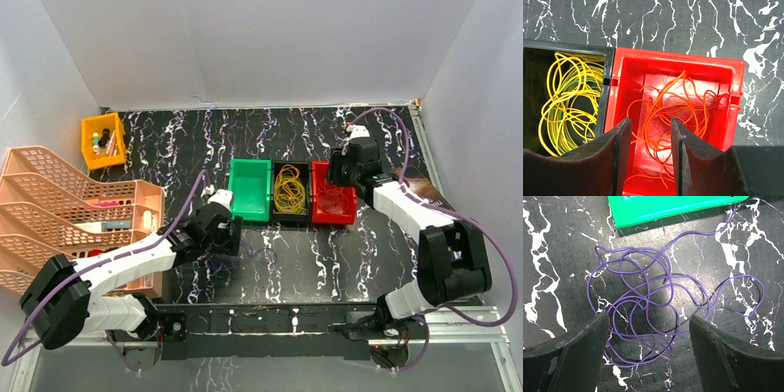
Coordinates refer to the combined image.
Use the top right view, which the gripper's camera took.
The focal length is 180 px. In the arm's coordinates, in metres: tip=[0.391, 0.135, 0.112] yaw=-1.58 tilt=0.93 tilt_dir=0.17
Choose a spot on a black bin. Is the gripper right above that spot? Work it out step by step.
Black bin: at (562, 47)
Spot straight below the gripper: (669, 116)
Error right in the picture ~ -0.099 m
Error up in the picture ~ 0.075 m
Picture right, in the arm's axes = (cos(yaw), sin(yaw)) = (cos(-1.58), sin(-1.58)) = (-0.009, -1.000)
Picture up, in the arm's axes = (-sin(yaw), cos(yaw)) = (1.000, -0.009)
Move = error right * picture right + error up * picture up = -0.099 * (-0.009, -1.000) + 0.075 * (1.000, -0.009) = (0.076, 0.098) m
New position = tip + move = (0.391, 0.135) + (0.076, 0.098) = (0.467, 0.233) m
Length of the move = sqrt(0.076**2 + 0.098**2) = 0.124 m
Lined up (within 0.02 m)? 0.124 >= 0.02, so no
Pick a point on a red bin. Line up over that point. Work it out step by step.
Red bin: at (678, 55)
Spot straight below the gripper: (669, 116)
Error right in the picture ~ 0.022 m
Error up in the picture ~ 0.058 m
Picture right, in the arm's axes = (cos(yaw), sin(yaw)) = (cos(-1.58), sin(-1.58)) = (-0.009, -1.000)
Picture up, in the arm's axes = (-sin(yaw), cos(yaw)) = (1.000, -0.009)
Move = error right * picture right + error up * picture up = 0.022 * (-0.009, -1.000) + 0.058 * (1.000, -0.009) = (0.058, -0.023) m
New position = tip + move = (0.391, 0.135) + (0.058, -0.023) = (0.449, 0.112) m
Length of the move = sqrt(0.058**2 + (-0.023)**2) = 0.062 m
Already lined up (within 0.02 m)? 0.062 >= 0.02, so no
